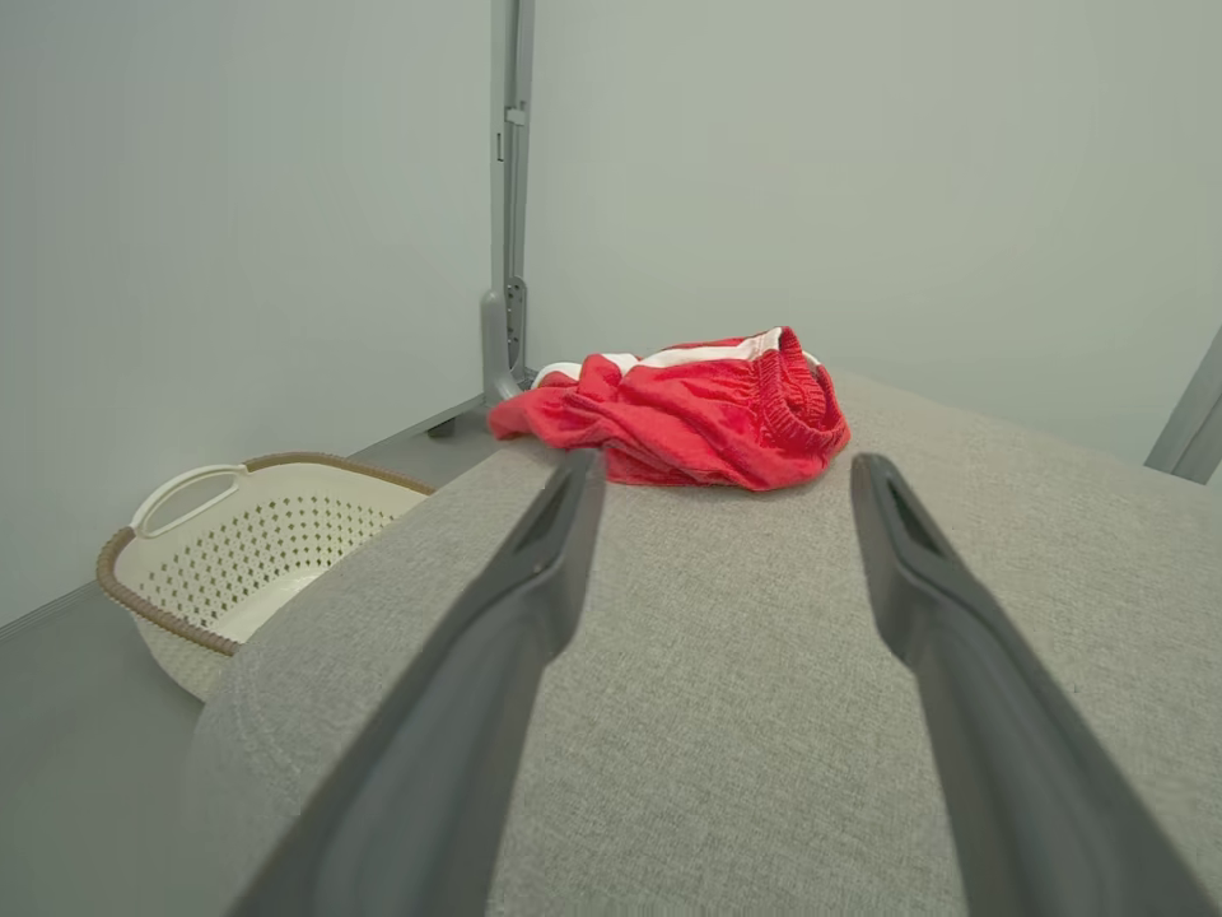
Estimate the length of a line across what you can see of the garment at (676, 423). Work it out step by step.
Physical size ≈ 18.7 cm
Endpoints: (544, 443), (836, 400)
Apparent size = √((836 − 544)² + (443 − 400)²) = 295 px
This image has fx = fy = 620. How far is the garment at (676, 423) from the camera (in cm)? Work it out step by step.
Depth = focal length × physical size / apparent size = 620 × 18.7 / 295 = 39.3 cm
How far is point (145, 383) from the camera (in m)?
0.533
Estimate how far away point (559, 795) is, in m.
0.215
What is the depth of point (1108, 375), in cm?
75.6
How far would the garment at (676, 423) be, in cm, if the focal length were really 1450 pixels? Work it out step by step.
Depth = focal length × physical size / apparent size = 1450 × 18.7 / 295 = 91.9 cm
